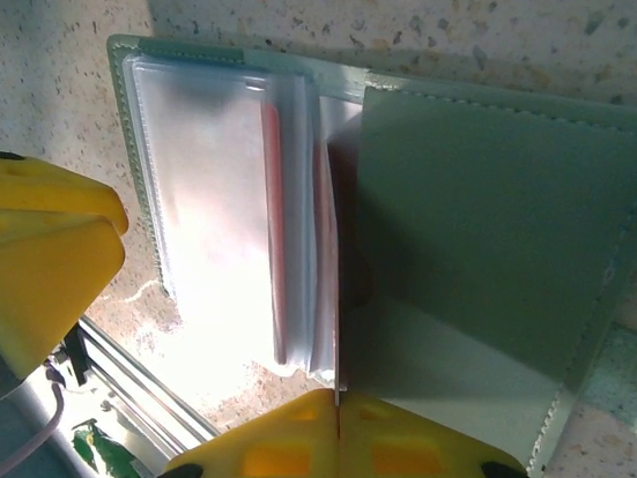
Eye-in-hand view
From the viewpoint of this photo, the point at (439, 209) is 0.102 metres away.
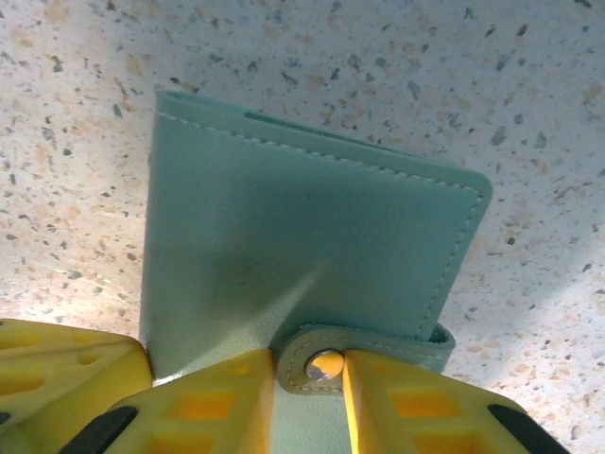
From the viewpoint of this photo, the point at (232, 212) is 0.077 metres away.
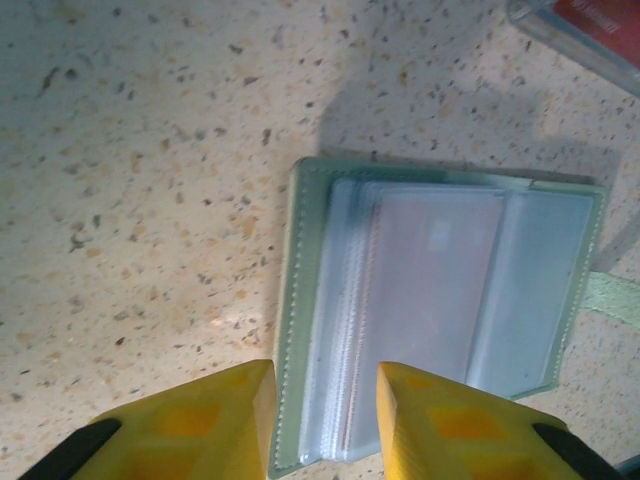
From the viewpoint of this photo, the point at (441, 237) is 0.129 metres away.
